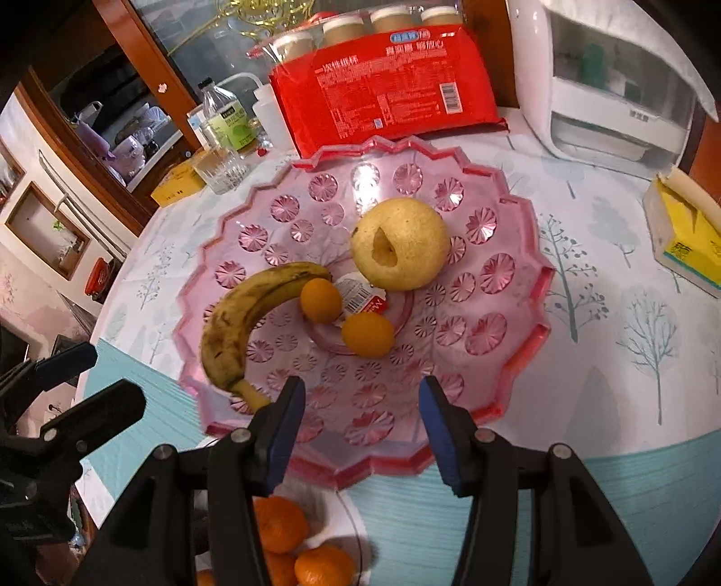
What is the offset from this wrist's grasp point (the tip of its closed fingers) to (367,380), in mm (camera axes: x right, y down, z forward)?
(3, 11, 52)

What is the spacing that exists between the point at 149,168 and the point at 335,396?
5.100 feet

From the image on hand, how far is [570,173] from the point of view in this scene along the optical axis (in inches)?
9.09

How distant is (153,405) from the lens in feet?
0.816

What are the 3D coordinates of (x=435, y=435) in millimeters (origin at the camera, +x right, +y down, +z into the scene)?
(26, 44, 87)

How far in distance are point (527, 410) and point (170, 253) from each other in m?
0.527

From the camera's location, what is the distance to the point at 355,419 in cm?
14.9

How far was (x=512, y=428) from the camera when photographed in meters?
0.153

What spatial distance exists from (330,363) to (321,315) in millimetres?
38

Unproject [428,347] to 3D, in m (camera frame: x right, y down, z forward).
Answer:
(0.045, 0.025, 0.179)

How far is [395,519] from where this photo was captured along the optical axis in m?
0.146

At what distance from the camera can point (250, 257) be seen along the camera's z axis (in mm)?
244

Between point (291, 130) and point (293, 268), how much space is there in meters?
0.231

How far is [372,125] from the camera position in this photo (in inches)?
11.36

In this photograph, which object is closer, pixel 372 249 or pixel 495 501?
pixel 495 501

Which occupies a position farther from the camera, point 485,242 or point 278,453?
point 485,242

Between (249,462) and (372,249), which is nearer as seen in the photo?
(249,462)

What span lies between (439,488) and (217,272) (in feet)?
0.820

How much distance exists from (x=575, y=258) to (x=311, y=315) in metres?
0.238

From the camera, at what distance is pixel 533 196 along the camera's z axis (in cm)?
23.1

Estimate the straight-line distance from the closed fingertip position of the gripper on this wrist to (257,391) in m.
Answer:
0.074

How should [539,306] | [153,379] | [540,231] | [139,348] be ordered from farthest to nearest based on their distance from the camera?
[139,348] → [153,379] → [540,231] → [539,306]

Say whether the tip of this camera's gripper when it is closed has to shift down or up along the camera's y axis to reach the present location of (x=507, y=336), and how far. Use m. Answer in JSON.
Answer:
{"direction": "up", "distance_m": 0.023}

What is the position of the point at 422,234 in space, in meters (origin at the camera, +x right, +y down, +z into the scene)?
(0.039, -0.048, 0.167)

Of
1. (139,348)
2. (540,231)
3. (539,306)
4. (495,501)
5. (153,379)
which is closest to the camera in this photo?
(495,501)

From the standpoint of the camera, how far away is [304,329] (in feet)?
0.761

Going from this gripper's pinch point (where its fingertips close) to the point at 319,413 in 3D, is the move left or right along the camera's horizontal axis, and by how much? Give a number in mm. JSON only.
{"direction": "left", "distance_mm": 27}
